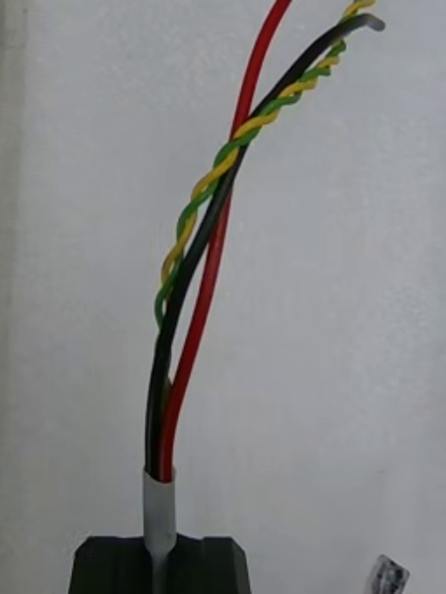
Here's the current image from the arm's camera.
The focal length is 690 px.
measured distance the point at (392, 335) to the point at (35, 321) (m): 0.086
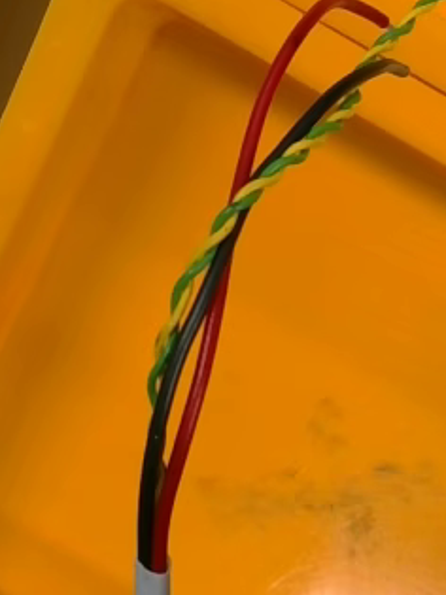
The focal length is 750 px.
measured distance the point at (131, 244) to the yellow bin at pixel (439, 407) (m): 0.135
